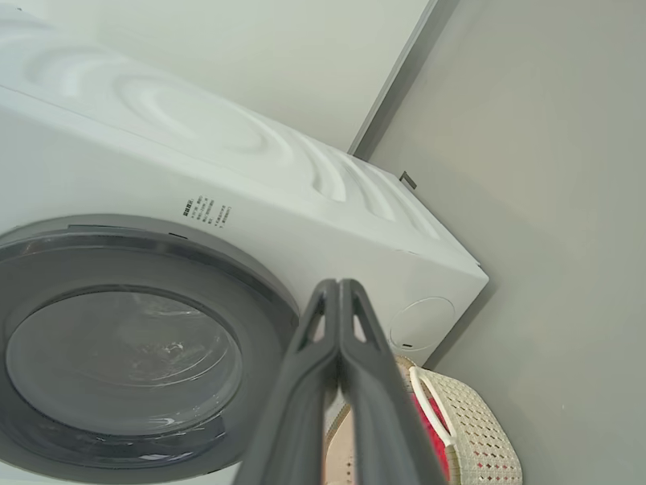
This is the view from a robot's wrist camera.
Query: what's the real distance point (493, 197) to the basket at (485, 456)
Give it in cm.
Result: Looks like 43.0 centimeters.
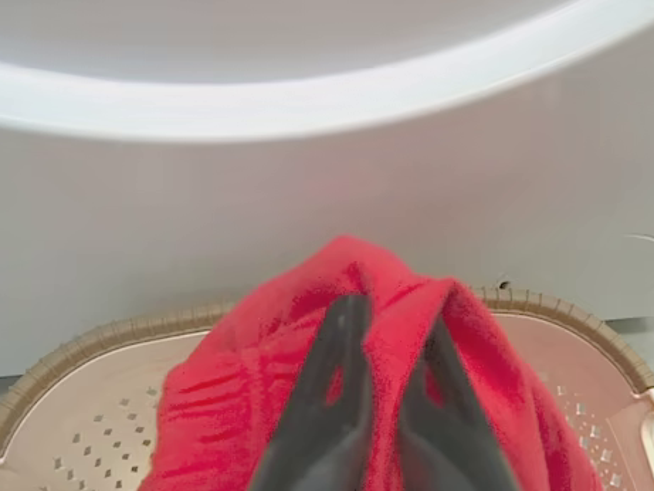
Query: what's the real distance point (122, 250) to point (136, 236)
Give it in cm.
Result: Looks like 1.2 centimeters.
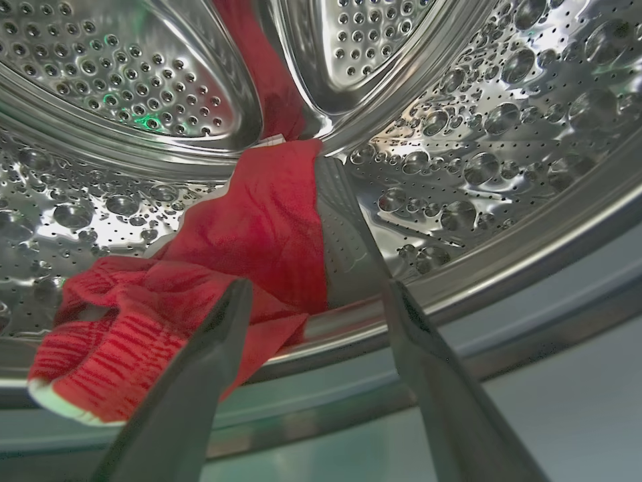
Query: what's the real distance point (185, 31) to point (261, 52)
Give it in cm.
Result: Looks like 6.1 centimeters.
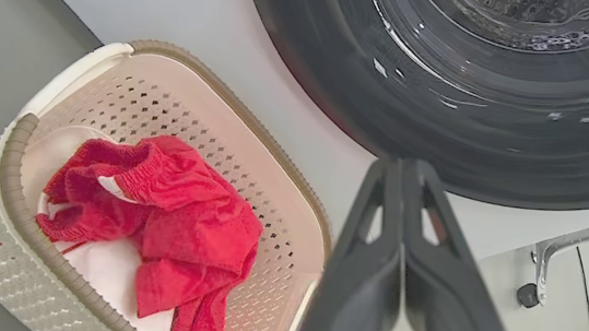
Query: what's the real distance the basket at (25, 282) to the clothes at (167, 234)
Give it in cm.
Result: Looks like 10.2 centimeters.
